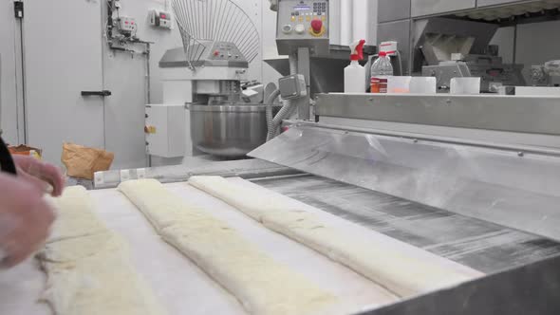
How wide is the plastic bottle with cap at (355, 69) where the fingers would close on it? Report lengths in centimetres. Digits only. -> 11
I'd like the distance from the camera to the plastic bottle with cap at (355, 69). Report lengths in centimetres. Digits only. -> 402
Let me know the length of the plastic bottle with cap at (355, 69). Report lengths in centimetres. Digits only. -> 29
